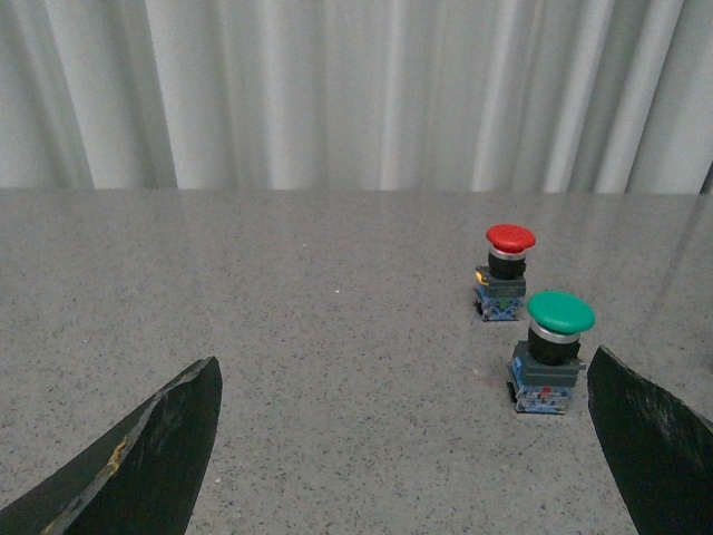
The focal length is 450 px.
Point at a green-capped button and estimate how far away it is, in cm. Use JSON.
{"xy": [563, 312], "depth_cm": 26.1}
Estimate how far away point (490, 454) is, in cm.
26.1
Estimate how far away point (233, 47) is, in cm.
59.1
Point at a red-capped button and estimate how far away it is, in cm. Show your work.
Position in the image: (508, 239)
Endpoints: (487, 239), (535, 239)
Size in the image = 535 − 487 = 48 px
Real size ≈ 3.7 cm
Depth = focal length × real size / size in the image = 450 × 3.7 / 48 = 34.7 cm
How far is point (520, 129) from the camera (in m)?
0.639
